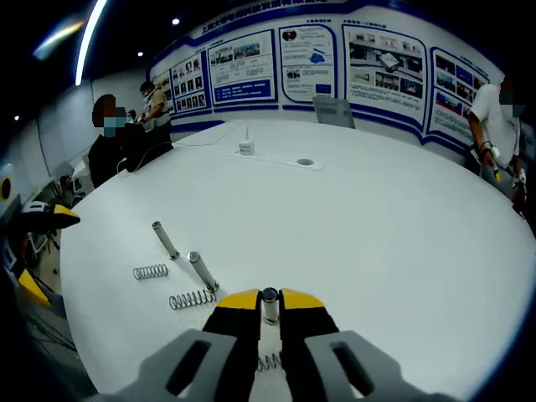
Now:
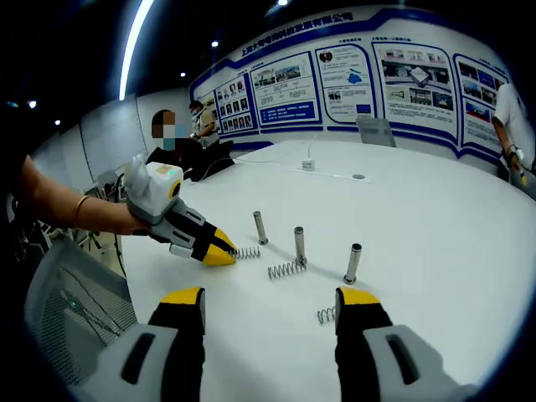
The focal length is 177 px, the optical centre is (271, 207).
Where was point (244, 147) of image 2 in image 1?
[195, 128]
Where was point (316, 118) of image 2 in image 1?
[272, 97]
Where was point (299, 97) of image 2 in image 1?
[256, 75]
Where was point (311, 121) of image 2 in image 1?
[266, 99]
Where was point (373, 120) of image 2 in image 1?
[333, 100]
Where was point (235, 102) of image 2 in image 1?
[190, 81]
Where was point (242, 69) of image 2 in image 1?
[200, 46]
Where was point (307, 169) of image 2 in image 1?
[245, 153]
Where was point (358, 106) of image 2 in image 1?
[317, 86]
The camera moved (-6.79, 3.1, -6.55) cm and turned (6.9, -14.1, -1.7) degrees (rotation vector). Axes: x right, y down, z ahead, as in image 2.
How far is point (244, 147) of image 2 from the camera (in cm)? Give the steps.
Match in image 1: (195, 128)
Lens distortion: too large to triangulate
Estimated depth ≈ 345.7 cm
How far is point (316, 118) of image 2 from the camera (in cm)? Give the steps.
Match in image 1: (272, 97)
Lens distortion: too large to triangulate
Estimated depth ≈ 215.0 cm
